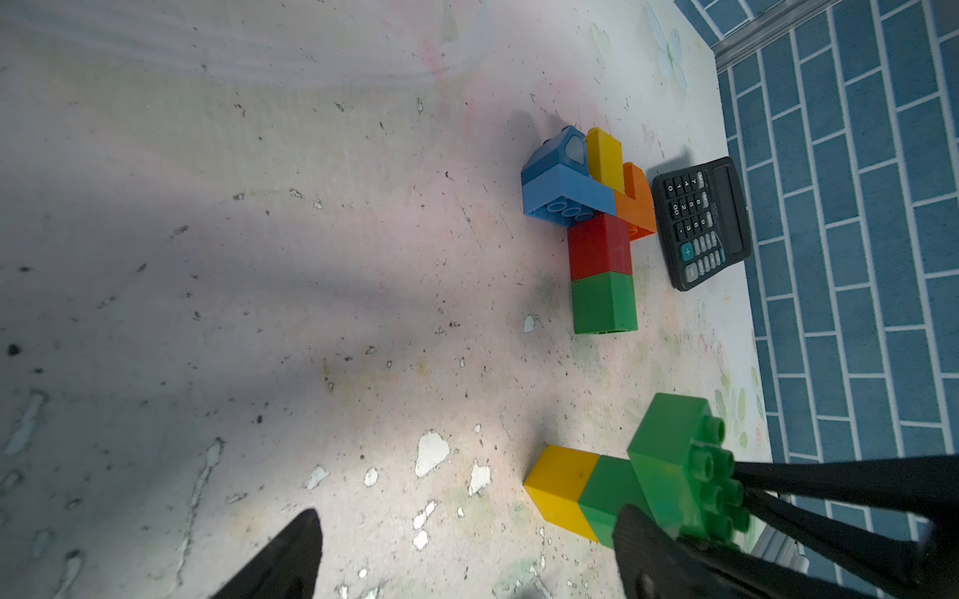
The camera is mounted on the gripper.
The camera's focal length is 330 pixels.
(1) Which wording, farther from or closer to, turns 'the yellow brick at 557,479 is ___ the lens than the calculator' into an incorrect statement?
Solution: Farther from
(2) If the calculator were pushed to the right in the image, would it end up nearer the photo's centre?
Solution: No
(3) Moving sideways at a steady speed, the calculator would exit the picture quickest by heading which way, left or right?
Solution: Right
